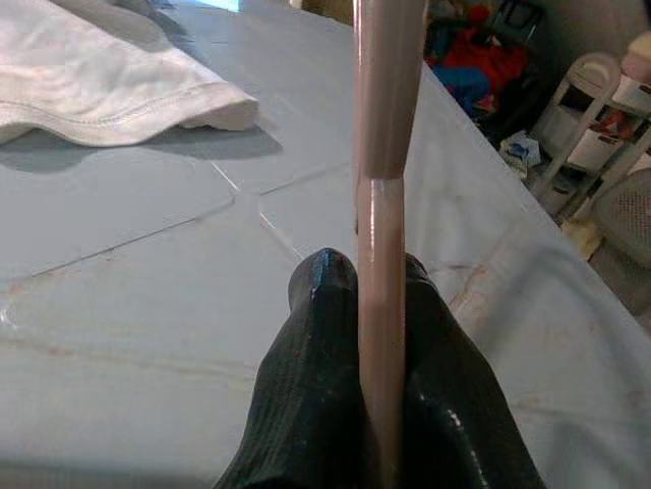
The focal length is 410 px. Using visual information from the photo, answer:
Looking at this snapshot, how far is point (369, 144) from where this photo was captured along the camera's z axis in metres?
0.066

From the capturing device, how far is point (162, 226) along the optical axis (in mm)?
175

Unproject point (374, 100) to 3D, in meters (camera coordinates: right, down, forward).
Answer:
(0.008, -0.022, 0.064)

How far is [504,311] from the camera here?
21.5cm

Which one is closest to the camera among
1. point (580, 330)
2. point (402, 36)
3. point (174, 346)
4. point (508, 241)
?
point (402, 36)

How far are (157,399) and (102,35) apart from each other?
8.71 inches

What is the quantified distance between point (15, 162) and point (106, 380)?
0.377 ft

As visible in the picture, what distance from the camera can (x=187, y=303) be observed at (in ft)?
0.490

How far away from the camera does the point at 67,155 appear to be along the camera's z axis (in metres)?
0.189

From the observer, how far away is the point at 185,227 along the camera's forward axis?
0.591 ft

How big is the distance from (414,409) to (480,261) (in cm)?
20.5

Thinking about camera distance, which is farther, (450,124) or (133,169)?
(450,124)

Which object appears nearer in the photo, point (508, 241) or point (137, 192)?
point (137, 192)

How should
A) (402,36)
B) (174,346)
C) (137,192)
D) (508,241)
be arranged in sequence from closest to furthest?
(402,36) < (174,346) < (137,192) < (508,241)

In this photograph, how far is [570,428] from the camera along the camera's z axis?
171 mm

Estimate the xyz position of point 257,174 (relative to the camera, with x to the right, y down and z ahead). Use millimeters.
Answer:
(-38, -39, 237)

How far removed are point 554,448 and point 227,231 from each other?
162mm

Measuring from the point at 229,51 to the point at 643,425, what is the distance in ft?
1.355

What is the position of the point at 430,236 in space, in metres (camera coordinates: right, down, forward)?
(0.064, -0.003, 0.246)

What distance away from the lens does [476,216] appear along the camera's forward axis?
0.966 feet

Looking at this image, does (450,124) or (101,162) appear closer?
(101,162)

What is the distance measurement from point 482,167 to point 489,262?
0.165 meters

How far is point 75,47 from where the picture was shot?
0.765 ft
